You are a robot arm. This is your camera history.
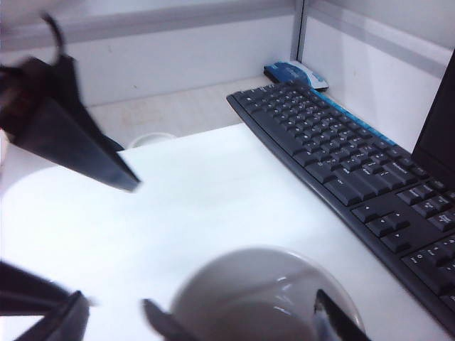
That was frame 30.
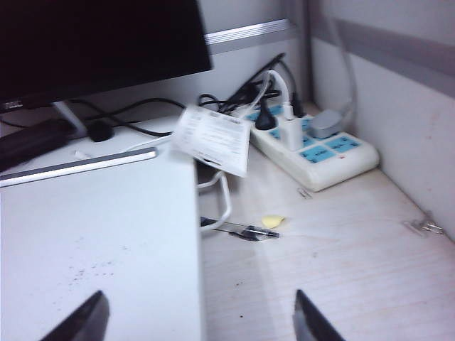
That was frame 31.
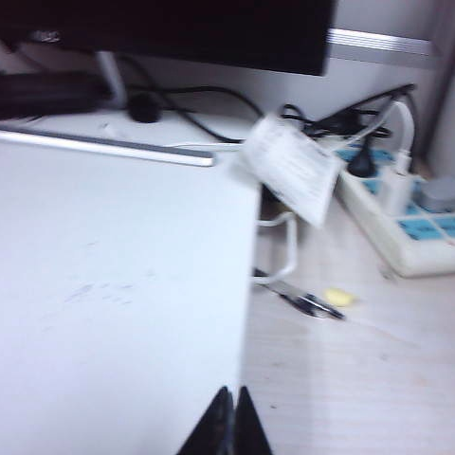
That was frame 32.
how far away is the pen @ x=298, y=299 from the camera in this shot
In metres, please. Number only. 0.360
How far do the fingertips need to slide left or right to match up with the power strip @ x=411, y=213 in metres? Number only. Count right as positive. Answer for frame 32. +0.140
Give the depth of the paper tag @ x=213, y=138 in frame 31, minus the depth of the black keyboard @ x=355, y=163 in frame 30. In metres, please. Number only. 0.075
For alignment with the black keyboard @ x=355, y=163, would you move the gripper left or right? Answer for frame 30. right
